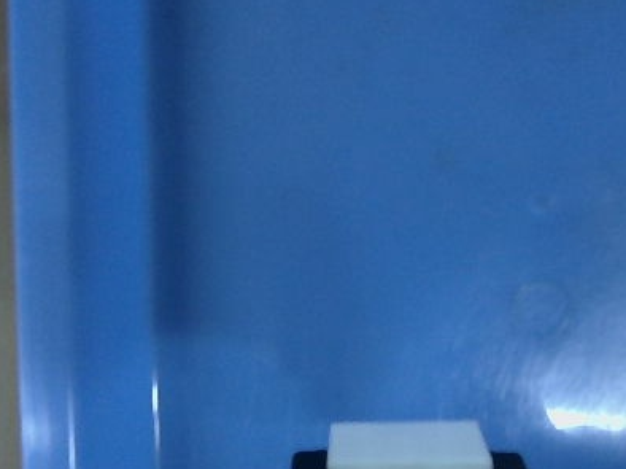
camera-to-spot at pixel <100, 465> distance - 19.6cm
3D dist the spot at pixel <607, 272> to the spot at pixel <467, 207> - 4.2cm
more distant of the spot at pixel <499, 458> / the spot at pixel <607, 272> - the spot at pixel <607, 272>
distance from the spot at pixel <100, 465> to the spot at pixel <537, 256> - 12.8cm
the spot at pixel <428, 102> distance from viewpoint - 19.6cm
